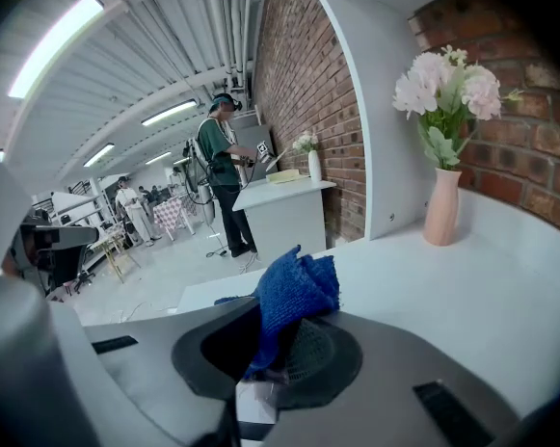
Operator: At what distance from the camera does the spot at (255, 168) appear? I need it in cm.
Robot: 206.7 cm
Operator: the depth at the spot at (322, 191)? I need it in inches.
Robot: 41.8 in
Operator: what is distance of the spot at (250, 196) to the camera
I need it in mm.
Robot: 1000 mm
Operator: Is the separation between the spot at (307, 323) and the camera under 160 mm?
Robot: yep
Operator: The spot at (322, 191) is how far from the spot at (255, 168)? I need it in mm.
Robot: 1338 mm
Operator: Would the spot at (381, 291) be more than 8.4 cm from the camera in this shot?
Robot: yep
